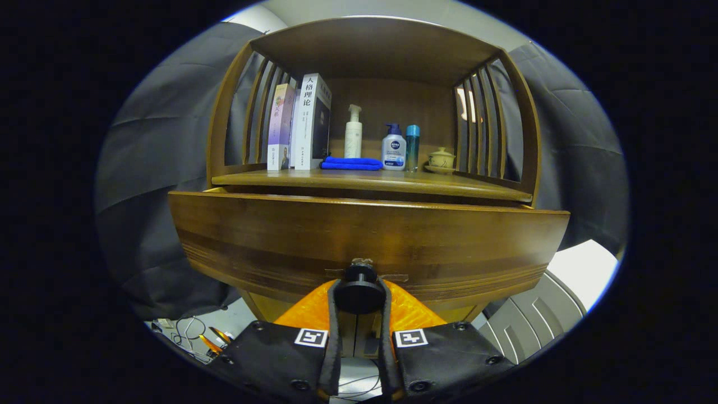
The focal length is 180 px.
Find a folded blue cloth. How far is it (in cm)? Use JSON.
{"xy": [351, 163], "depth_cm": 40.8}
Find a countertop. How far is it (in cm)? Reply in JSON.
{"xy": [370, 180], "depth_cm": 23.6}
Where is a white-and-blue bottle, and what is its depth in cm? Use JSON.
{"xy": [394, 148], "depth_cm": 44.8}
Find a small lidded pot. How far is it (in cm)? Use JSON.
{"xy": [441, 159], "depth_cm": 46.0}
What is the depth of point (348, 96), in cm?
50.7
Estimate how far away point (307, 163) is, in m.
0.367
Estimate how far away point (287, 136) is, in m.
0.373
